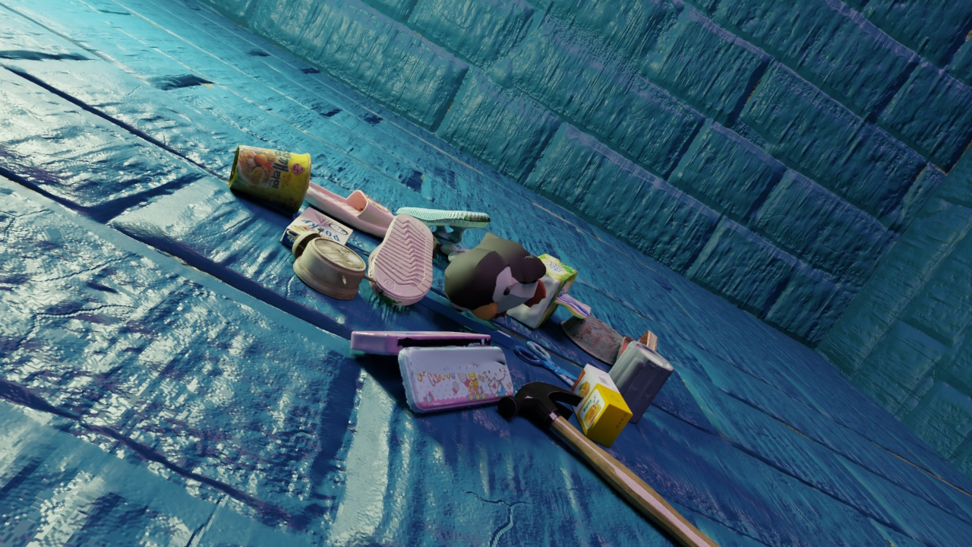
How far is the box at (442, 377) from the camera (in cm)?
85.0
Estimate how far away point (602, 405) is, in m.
0.977
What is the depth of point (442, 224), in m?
1.345
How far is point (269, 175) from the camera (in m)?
1.043
